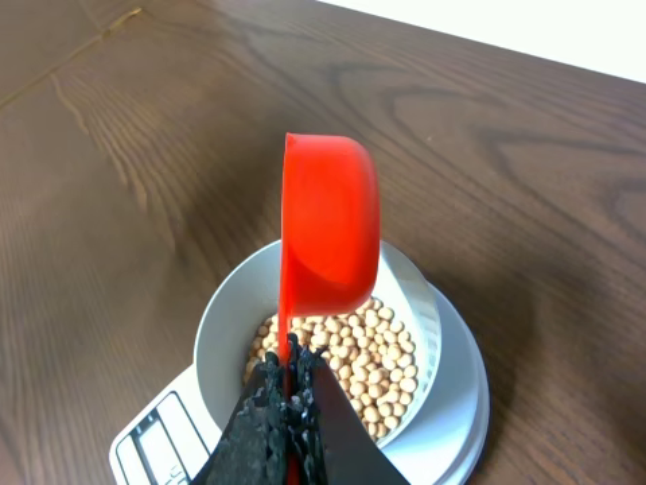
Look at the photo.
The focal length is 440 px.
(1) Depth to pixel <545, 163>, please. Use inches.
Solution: 13.2 inches.
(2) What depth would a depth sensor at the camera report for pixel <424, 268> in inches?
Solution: 12.2 inches.
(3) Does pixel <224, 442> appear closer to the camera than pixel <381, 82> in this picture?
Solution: Yes.
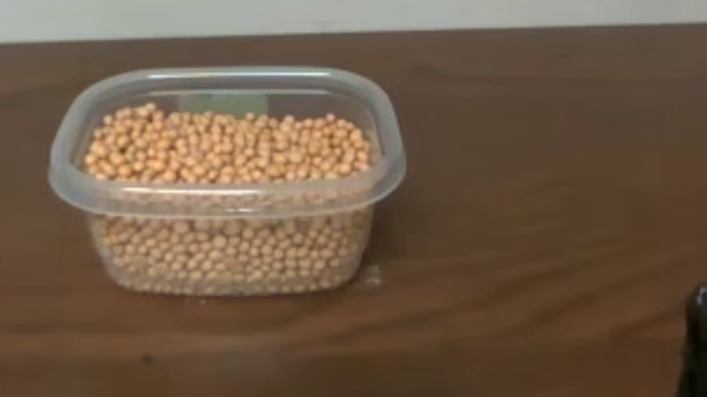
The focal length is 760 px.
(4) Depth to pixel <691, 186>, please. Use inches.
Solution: 18.2 inches.
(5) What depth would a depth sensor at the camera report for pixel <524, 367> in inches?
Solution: 13.4 inches.
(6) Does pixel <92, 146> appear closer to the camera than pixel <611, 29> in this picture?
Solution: Yes.
